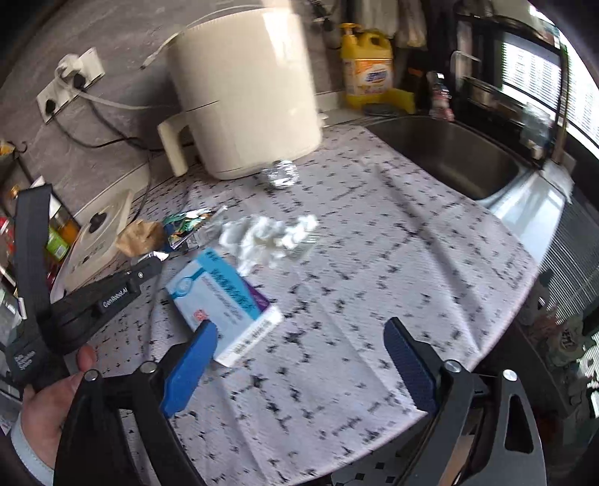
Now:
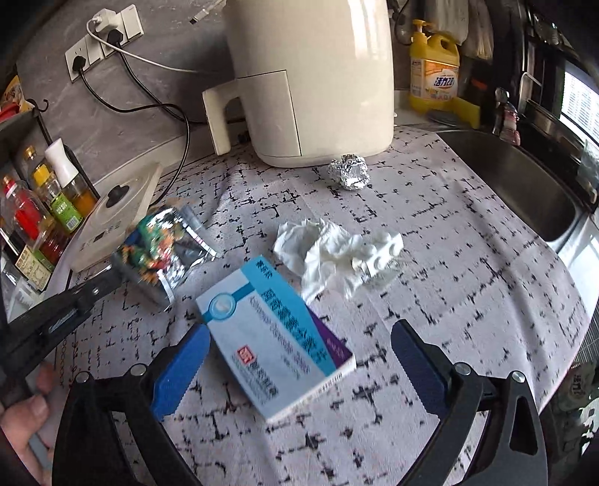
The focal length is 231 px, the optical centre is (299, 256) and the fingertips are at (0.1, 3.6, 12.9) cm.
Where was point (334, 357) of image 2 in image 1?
[260, 306]
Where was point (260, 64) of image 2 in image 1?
[199, 97]
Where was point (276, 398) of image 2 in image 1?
[222, 341]
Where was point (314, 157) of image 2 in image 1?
[252, 167]
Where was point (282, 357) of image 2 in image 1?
[224, 312]
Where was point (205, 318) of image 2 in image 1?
[173, 297]
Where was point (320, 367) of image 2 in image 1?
[250, 315]
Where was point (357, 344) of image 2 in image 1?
[284, 301]
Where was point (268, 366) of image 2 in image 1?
[216, 320]
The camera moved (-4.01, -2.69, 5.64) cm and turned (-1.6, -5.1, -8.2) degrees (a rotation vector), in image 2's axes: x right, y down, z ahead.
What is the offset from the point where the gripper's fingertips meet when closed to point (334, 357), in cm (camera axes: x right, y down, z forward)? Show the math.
Same point in image 1: (260, 306)
Lens distortion: too large to triangulate
Depth by eye ≈ 12.0 cm
Right of the camera ≈ 2.0 cm
Down from the camera ≈ 5.7 cm
From the fingertips = (right, down, depth) - fingertips = (2.0, 5.7, 12.0) - (0.1, 3.6, 12.9) = (1.9, 2.1, -0.9) cm
Between the fingers? maybe
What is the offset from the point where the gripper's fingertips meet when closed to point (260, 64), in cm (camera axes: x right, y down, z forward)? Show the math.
Same point in image 1: (199, 97)
Lens distortion: too large to triangulate
Depth by eye ≈ 17.8 cm
Right of the camera ≈ -4.1 cm
Down from the camera ≈ -20.4 cm
From the fingertips = (right, down, depth) - fingertips = (-4.1, -20.4, 17.8) - (0.1, 3.6, 12.9) = (-4.2, -24.0, 4.9) cm
Between the fingers? no
